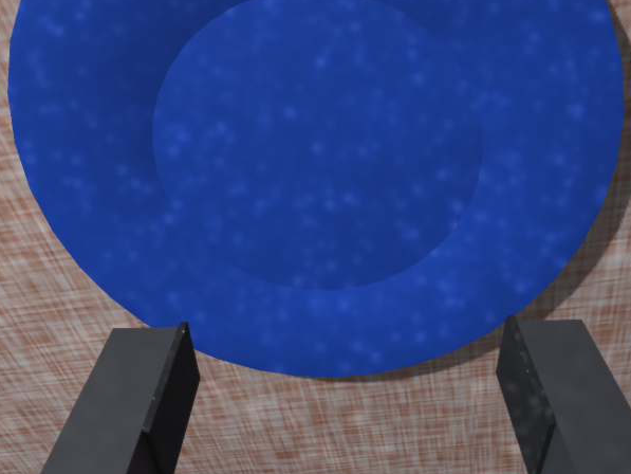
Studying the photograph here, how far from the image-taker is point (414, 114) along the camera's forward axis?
0.731 ft

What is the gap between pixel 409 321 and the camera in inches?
10.93

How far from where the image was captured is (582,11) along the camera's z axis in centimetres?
18.7

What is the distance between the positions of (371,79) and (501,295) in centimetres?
12.3

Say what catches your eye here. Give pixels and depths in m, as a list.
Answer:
- plate [318,153]: 0.235 m

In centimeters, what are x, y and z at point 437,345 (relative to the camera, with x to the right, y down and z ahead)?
(6.4, 5.6, 28.2)

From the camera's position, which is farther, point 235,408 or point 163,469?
point 235,408

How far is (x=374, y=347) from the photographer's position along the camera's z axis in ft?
0.943

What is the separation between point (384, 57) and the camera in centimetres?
21.0

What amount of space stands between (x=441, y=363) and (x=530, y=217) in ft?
0.361

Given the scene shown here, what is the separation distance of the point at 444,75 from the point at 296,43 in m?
0.059

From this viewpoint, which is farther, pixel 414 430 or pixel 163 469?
pixel 414 430

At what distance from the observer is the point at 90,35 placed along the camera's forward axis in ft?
0.675

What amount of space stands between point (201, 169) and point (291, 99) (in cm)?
5.2

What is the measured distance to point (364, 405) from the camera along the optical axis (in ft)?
1.095

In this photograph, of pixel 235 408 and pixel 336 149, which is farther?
pixel 235 408

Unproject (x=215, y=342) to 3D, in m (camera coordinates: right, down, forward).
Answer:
(-0.052, 0.055, 0.290)

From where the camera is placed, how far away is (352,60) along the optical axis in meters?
0.212
